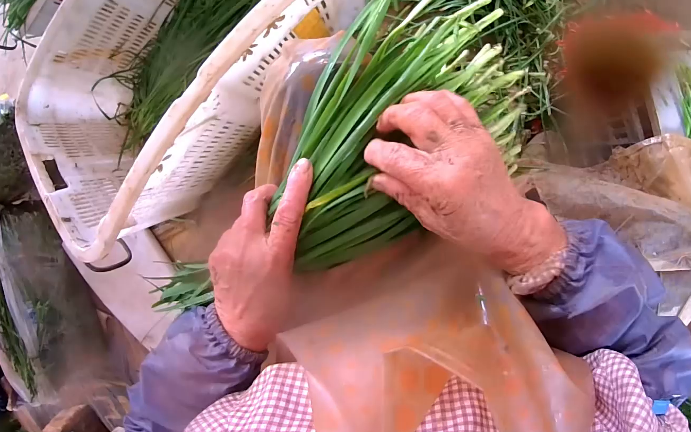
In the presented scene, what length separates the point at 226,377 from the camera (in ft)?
0.760

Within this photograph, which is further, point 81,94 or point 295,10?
point 81,94

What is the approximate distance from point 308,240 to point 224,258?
0.072m

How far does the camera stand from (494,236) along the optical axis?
0.685 ft

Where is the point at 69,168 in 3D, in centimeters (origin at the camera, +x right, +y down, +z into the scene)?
(-55.6, -9.0, 47.1)

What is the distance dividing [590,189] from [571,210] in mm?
46

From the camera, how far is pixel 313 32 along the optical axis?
44.1 centimetres

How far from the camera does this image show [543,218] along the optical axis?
210mm

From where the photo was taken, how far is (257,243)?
244mm

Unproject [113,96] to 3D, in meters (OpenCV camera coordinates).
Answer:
(-0.615, -0.306, 0.651)

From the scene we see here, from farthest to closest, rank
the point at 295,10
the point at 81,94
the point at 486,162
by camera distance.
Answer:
1. the point at 81,94
2. the point at 295,10
3. the point at 486,162

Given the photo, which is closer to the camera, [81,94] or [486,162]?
[486,162]

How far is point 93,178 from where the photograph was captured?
1.715ft

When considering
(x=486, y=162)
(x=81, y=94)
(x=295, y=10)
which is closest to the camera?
(x=486, y=162)

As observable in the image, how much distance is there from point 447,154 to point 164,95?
26.10 inches

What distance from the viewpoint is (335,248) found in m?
0.270

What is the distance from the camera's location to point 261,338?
25.1 cm

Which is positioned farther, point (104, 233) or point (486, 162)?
point (104, 233)

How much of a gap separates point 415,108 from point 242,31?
233mm

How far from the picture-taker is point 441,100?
8.10 inches

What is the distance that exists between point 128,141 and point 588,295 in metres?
0.863

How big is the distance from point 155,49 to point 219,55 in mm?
555

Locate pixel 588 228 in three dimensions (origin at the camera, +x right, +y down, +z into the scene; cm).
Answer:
(20.0, 1.1, 21.4)
